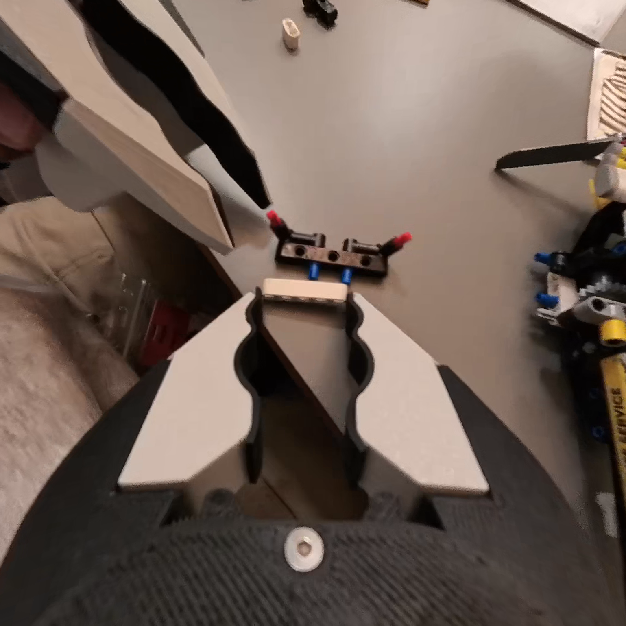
The estimated distance from the white beam at (305, 293) to point (146, 227) is 7.3 in.
Of the two, point (146, 227) and the white beam at (305, 293), the farther is point (146, 227).
Point (226, 247) sits 5.1 in from the camera.
Relative to the camera, point (241, 245) sits at a depth of 6.5 in.
The distance from the camera to point (19, 461) is 4.4 in.
The distance from the camera to point (102, 395) is 6.8 in.
In the depth comparison of point (513, 157) and point (448, 332), the closer one is point (448, 332).
